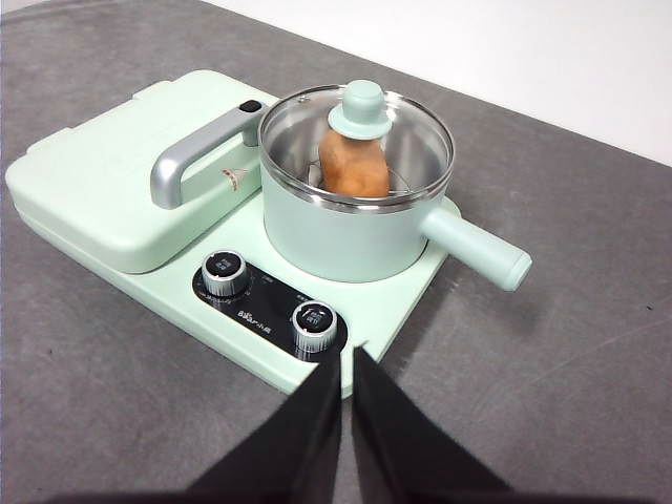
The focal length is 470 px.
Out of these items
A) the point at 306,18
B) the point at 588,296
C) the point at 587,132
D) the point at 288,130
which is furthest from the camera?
the point at 306,18

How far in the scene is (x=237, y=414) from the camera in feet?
1.193

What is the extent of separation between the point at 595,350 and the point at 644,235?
0.197 meters

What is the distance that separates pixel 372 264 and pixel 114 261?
201mm

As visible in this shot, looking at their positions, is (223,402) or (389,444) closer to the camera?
(389,444)

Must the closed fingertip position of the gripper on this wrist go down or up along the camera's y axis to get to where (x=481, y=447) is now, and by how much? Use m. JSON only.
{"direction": "down", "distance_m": 0.122}

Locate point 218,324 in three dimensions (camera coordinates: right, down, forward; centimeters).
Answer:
(-9.3, 5.5, 35.1)

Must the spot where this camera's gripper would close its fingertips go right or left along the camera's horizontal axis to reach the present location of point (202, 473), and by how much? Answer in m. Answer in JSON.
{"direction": "left", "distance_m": 0.101}

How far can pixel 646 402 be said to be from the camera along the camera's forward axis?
15.88 inches

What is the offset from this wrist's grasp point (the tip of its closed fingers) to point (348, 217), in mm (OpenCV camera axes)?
(2, -53, 221)

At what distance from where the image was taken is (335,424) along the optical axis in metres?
0.102

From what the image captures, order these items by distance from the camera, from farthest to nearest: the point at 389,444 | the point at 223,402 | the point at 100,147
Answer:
the point at 100,147 → the point at 223,402 → the point at 389,444

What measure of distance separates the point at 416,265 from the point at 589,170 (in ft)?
1.187

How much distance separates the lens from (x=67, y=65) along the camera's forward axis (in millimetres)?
690

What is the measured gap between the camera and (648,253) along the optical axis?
53.2 centimetres

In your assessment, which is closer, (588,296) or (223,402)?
(223,402)

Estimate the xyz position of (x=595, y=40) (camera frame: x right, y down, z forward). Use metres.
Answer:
(0.329, -0.275, 0.621)

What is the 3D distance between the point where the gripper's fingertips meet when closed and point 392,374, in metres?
0.289

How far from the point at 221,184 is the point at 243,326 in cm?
13.4

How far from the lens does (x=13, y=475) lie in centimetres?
32.0

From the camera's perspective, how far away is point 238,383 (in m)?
0.381

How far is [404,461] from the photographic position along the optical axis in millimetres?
73

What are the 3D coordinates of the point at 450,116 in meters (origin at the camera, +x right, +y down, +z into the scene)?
(0.156, -0.198, 0.696)

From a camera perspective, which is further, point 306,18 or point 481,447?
point 306,18

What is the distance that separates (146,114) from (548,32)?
0.529 m

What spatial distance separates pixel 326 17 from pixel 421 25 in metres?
0.172

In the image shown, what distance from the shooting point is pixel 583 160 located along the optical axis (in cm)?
64.8
